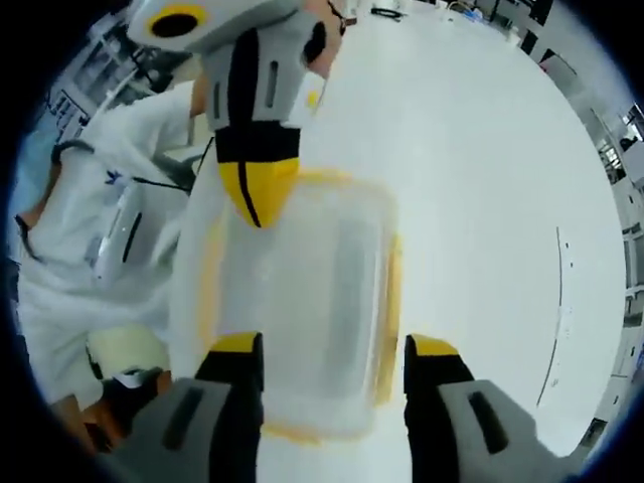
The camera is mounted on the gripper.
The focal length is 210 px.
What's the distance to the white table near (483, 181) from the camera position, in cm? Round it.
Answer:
Roughly 22 cm.
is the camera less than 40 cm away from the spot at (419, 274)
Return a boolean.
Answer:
True
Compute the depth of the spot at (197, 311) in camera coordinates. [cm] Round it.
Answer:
Around 21 cm.
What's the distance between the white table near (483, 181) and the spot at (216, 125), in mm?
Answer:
Roughly 297 mm.
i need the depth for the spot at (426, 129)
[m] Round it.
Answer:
The spot at (426, 129) sits about 0.25 m away.
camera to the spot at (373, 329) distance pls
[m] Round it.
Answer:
It's 0.19 m away.
